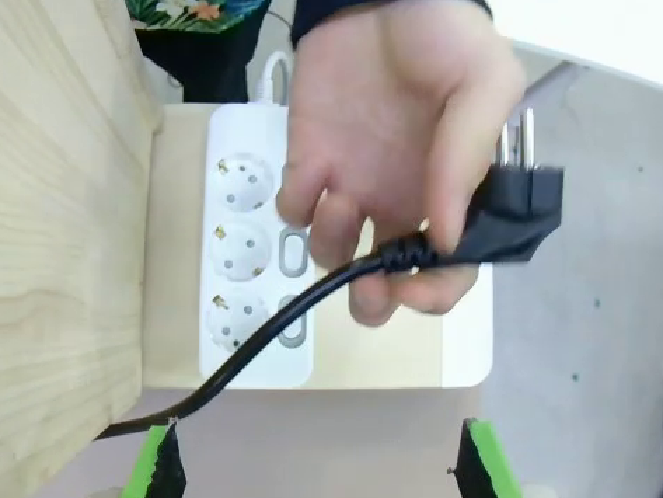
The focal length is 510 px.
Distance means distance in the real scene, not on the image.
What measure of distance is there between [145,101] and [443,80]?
194mm

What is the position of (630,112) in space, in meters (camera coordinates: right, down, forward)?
(1.097, -0.521, 1.613)

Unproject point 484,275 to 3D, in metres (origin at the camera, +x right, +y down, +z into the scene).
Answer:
(0.113, 0.018, 0.365)

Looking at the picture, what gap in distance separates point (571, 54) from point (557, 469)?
4.320 feet

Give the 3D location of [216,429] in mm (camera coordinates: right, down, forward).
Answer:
(-89, 139, 368)

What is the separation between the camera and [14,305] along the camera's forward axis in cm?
13.0

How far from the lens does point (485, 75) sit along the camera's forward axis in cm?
16.9

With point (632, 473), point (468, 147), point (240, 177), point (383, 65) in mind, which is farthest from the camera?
point (632, 473)

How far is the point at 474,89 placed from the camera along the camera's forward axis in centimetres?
16.9

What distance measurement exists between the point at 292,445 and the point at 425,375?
0.393 feet

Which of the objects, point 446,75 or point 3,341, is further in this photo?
point 446,75

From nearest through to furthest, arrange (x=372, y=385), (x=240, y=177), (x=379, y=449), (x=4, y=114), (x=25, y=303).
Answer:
(x=4, y=114)
(x=25, y=303)
(x=240, y=177)
(x=372, y=385)
(x=379, y=449)

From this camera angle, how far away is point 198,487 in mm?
359

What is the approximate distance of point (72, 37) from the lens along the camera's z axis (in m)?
0.159

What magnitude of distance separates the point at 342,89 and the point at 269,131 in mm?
124

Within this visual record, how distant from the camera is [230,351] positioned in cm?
29.1

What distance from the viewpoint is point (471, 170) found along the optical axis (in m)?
0.169

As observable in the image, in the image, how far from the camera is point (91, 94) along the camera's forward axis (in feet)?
0.632

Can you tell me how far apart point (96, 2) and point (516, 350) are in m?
1.428

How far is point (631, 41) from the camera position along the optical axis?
1.711 ft

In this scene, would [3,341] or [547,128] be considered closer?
[3,341]

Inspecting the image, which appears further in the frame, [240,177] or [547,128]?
[547,128]

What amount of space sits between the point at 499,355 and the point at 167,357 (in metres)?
1.240
